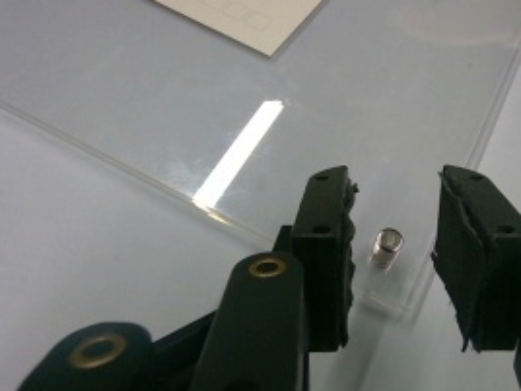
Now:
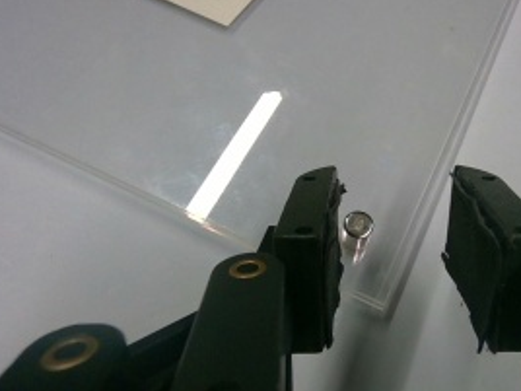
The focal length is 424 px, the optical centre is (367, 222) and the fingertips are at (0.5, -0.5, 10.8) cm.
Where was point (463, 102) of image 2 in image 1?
[478, 131]
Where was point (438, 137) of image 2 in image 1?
[454, 160]
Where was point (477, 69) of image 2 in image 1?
[491, 104]
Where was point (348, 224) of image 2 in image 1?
[381, 240]
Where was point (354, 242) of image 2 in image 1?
[387, 255]
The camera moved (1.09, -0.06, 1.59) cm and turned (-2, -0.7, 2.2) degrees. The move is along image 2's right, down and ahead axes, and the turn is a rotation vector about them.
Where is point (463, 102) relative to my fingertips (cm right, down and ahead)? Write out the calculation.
Match in image 1: (478, 131)
Lens distortion: small
Corrected for the turn = (478, 131) rotated by (2, 0.7, -2.2) degrees = (481, 111)
Parallax in x = 481 − 463 = 18 px
Pixels from centre = 481 − 367 = 114 px
Depth = (focal length × move right − pixels from centre × move ahead) / parallax = (424 × 1.09 − 114 × 1.59) / 18 = (462.16 − 181.26) / 18 = 280.9 / 18 = 15.6 cm
Right of the camera = (x − centre x) × depth / focal length = (463 − 367) × 15.6 / 424 = 3.5 cm
Down from the camera = (y − centre y) × depth / focal length = (102 − 222) × 15.6 / 424 = -4.4 cm
Offset = (right, down, depth) − fingertips = (3.5, -4.4, 15.6) − (0.5, -0.5, 10.8) = (3.0, -3.9, 4.8) cm
If I closed now, would that point be between the fingertips? no
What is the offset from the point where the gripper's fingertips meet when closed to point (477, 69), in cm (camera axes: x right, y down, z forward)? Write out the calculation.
Match in image 1: (491, 104)
Lens distortion: small
Corrected for the turn = (491, 104) rotated by (2, 0.7, -2.2) degrees = (493, 83)
Parallax in x = 493 − 477 = 16 px
Pixels from centre = 493 − 367 = 126 px
Depth = (focal length × move right − pixels from centre × move ahead) / parallax = (424 × 1.09 − 126 × 1.59) / 16 = (462.16 − 200.34) / 16 = 261.82 / 16 = 16.4 cm
Right of the camera = (x − centre x) × depth / focal length = (477 − 367) × 16.4 / 424 = 4.3 cm
Down from the camera = (y − centre y) × depth / focal length = (69 − 222) × 16.4 / 424 = -5.9 cm
Offset = (right, down, depth) − fingertips = (4.3, -5.9, 16.4) − (0.5, -0.5, 10.8) = (3.8, -5.4, 5.6) cm
If I closed now, would that point be between the fingertips? no
